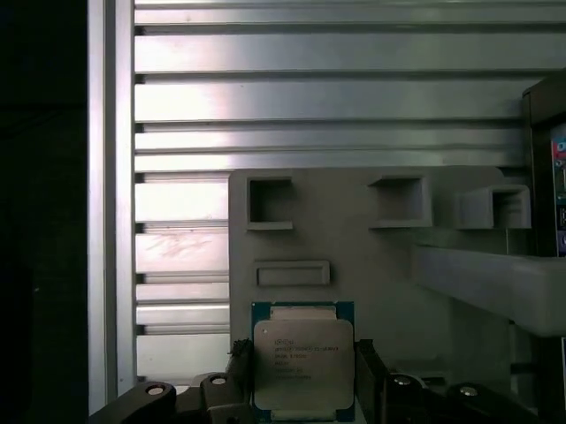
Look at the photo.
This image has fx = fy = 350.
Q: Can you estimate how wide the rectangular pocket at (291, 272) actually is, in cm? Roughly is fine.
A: 2 cm.
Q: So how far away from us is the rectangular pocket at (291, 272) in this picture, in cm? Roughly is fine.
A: 26 cm.
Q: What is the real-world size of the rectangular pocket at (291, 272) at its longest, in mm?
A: 54 mm.
